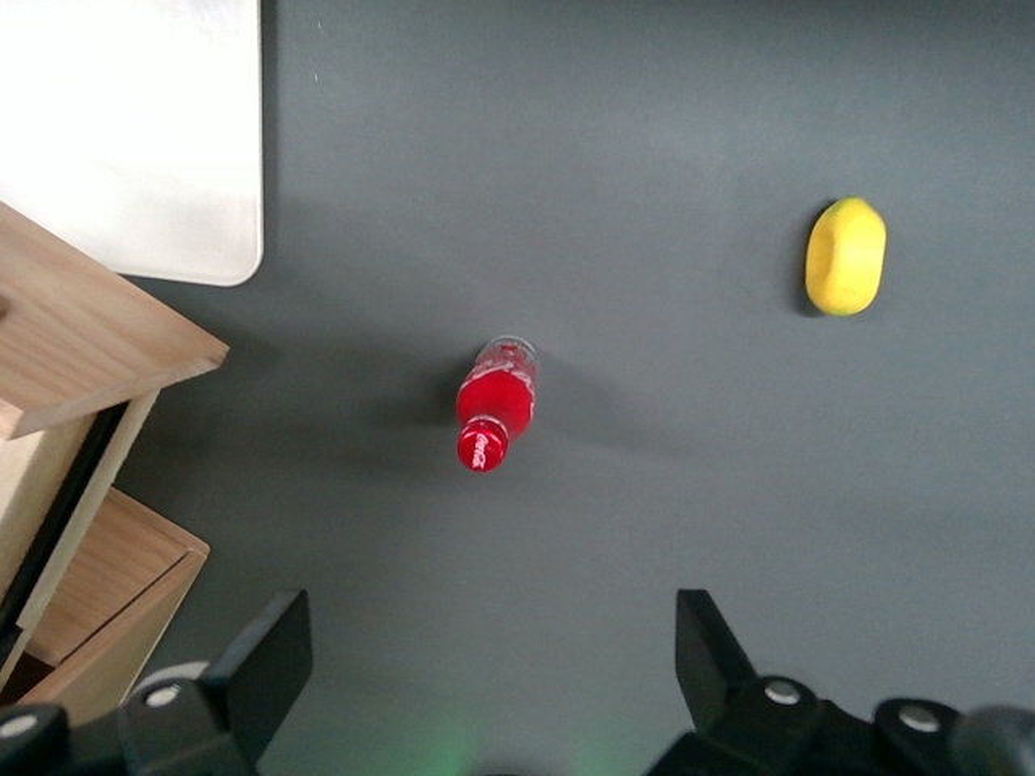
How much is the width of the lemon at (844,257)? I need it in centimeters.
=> 5.4
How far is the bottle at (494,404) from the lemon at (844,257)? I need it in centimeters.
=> 27.7
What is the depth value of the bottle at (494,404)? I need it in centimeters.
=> 38.9
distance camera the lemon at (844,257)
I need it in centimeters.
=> 44.6
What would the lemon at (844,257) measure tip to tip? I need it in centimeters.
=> 8.8
